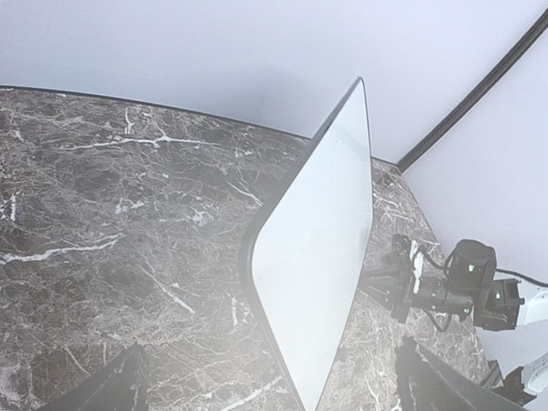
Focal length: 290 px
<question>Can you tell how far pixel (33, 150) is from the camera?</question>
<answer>About 33.0 cm</answer>
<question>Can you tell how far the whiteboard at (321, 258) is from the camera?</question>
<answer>About 25.5 cm</answer>
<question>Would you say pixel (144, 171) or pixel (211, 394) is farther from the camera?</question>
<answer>Pixel (144, 171)</answer>
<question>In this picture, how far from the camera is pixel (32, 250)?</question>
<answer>About 26.7 cm</answer>
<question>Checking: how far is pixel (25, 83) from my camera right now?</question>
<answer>About 38.9 cm</answer>
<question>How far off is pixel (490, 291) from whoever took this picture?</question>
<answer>About 34.2 cm</answer>
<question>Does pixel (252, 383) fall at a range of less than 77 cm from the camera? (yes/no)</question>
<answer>Yes</answer>
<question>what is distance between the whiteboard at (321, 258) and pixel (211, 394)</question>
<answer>About 20.1 cm</answer>
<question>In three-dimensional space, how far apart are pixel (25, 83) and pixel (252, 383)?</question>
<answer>About 63.0 cm</answer>
